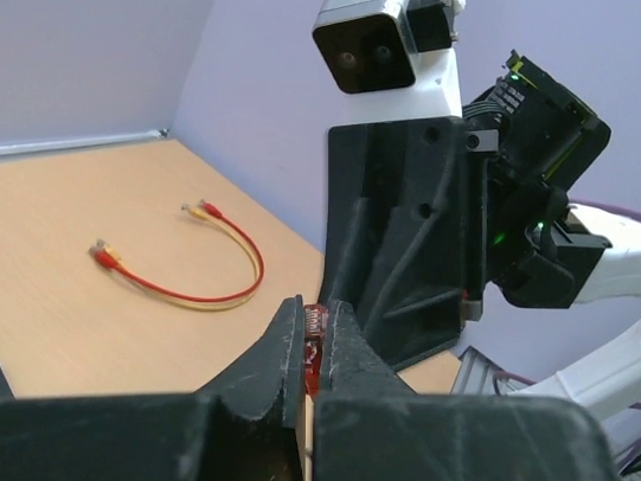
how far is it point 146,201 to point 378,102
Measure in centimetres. 59.8 centimetres.
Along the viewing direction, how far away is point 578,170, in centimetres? 27.8 centimetres.
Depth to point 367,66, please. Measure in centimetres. 22.7 centimetres.
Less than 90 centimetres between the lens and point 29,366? Yes.
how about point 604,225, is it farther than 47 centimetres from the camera No.
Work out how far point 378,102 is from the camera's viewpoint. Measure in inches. 9.2 inches.
